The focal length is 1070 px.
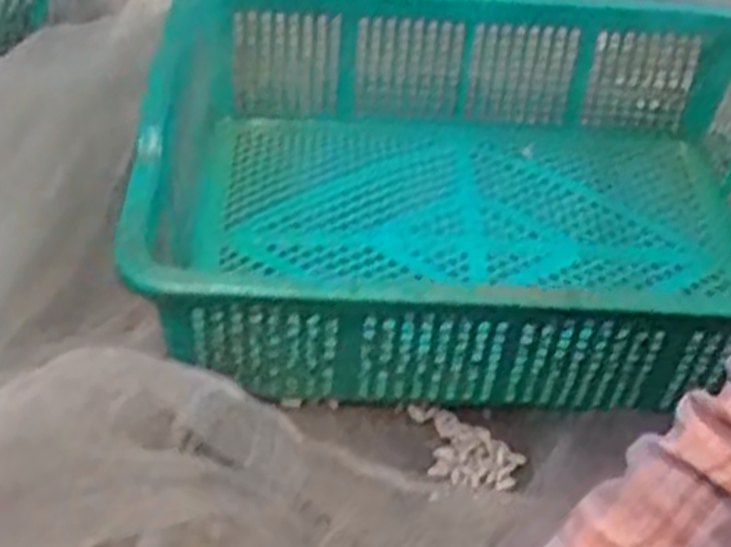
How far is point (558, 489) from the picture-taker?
619mm

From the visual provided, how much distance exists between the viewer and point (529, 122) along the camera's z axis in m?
0.930

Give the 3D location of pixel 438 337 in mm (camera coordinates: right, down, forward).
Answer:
(44, 39, 651)

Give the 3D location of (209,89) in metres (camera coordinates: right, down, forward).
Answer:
(-0.125, -0.148, 0.868)

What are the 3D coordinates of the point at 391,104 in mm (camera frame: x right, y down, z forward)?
(22, -145, 930)

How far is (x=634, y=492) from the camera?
1.195 feet

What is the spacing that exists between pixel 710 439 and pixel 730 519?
28 mm

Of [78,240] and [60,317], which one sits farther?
[78,240]

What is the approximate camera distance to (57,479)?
0.557m

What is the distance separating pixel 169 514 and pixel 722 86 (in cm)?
61.5

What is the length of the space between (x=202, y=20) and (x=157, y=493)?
0.407 m

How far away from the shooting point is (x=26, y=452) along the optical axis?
1.817ft

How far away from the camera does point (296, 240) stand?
0.825 metres

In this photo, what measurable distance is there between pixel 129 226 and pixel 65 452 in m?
0.146

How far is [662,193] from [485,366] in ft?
1.016

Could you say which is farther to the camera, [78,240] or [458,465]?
[78,240]

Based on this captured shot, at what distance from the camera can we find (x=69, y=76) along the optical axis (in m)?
0.867

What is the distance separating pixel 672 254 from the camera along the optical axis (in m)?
0.842

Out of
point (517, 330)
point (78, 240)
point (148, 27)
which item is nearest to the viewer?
point (517, 330)

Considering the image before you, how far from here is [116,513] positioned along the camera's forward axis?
56.3 centimetres

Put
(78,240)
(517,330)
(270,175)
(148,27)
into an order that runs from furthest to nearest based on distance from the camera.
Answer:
(148,27)
(270,175)
(78,240)
(517,330)

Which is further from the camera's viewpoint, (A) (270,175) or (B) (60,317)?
(A) (270,175)

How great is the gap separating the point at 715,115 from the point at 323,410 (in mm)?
456
